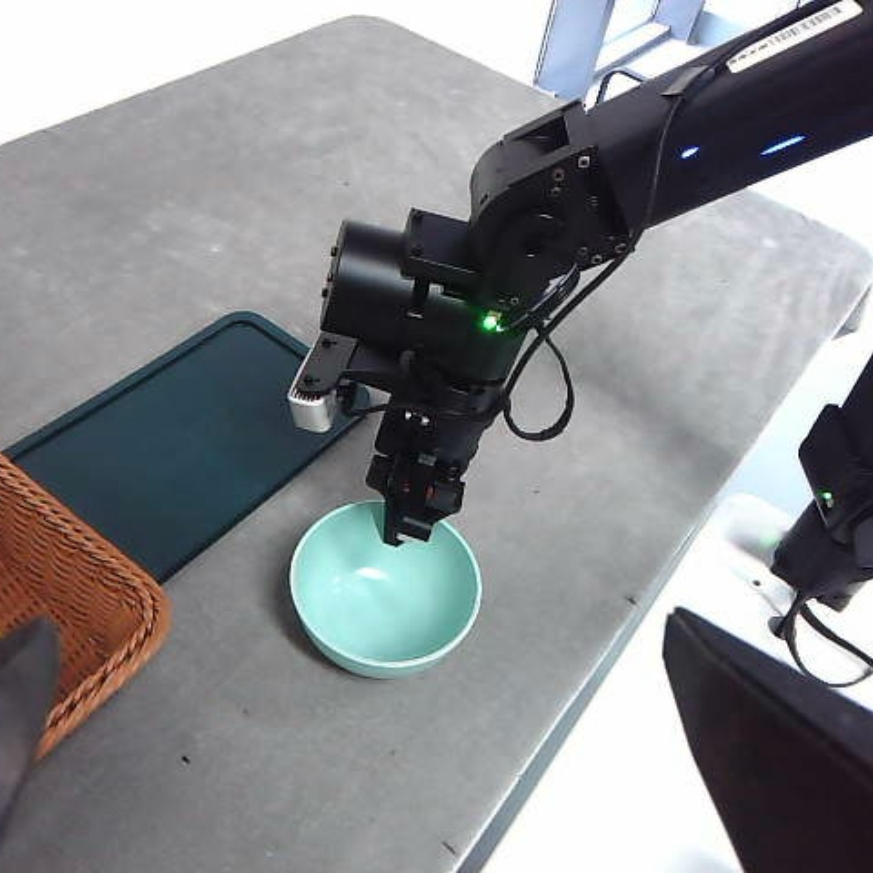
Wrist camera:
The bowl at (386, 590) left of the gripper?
nope
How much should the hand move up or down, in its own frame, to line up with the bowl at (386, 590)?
224 millimeters down
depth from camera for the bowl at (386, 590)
563 millimeters
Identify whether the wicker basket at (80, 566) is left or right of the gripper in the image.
left
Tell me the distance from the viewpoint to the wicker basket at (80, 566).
503 millimeters
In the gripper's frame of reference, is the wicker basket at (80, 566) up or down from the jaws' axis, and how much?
178 millimeters down
